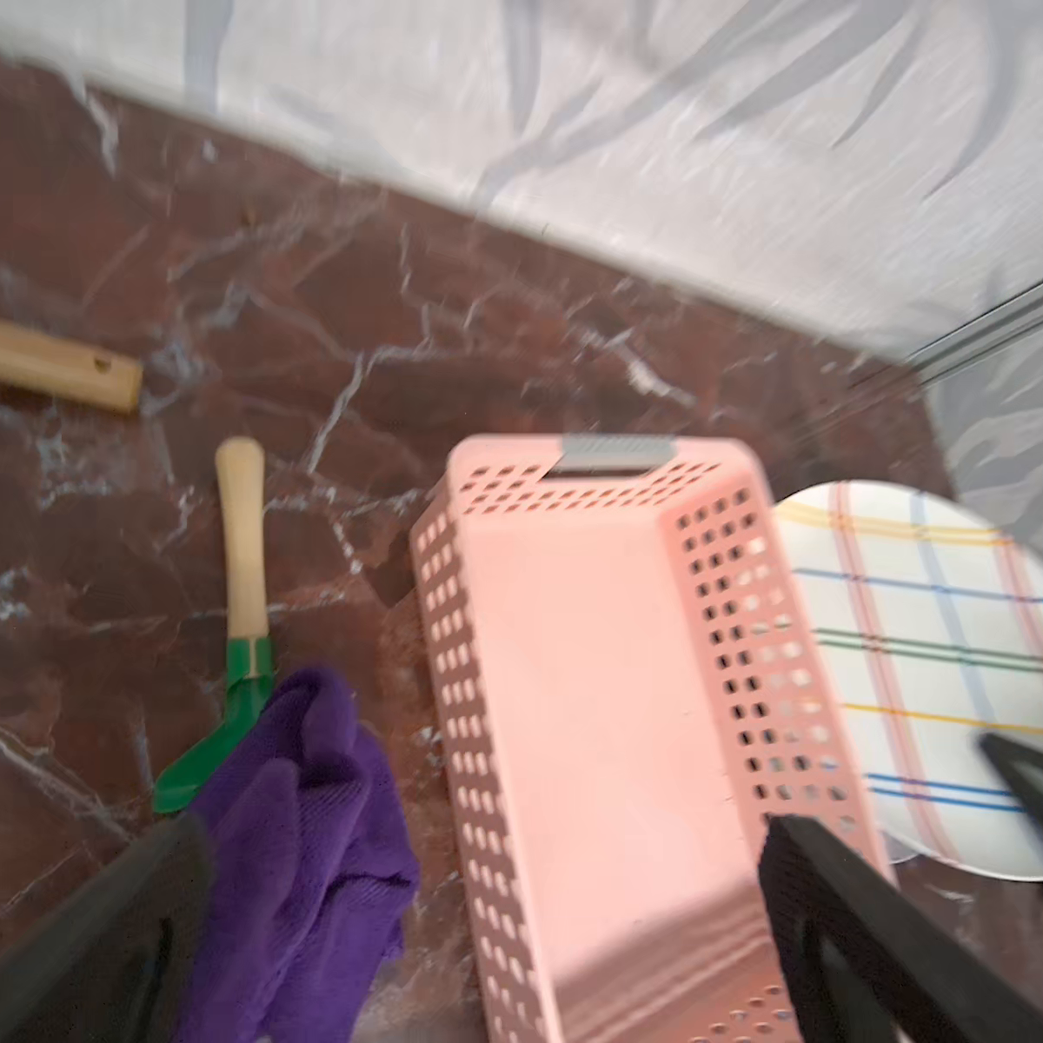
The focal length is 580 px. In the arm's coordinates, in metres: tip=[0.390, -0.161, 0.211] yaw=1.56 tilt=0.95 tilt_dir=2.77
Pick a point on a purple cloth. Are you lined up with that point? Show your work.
Purple cloth: pixel (321, 776)
Spot straight below the gripper: (315, 811)
Error right in the image ≈ 0.003 m
Error up in the image ≈ 0.010 m
Image right, in the arm's axes = (cos(yaw), sin(yaw)) = (cos(1.56), sin(1.56)) = (0.011, 1.000)
Image up, in the arm's axes = (-sin(yaw), cos(yaw)) = (-1.000, 0.011)
Move = error right × image right + error up × image up = 0.003 × (0.011, 1.000) + 0.010 × (-1.000, 0.011) = (-0.010, 0.003) m
New position = tip + move = (0.390, -0.161) + (-0.010, 0.003) = (0.380, -0.158) m
Length of the move = √((-0.010)² + 0.003²) = 0.010 m
Lined up (within 0.02 m)? 0.010 < 0.02, so yes
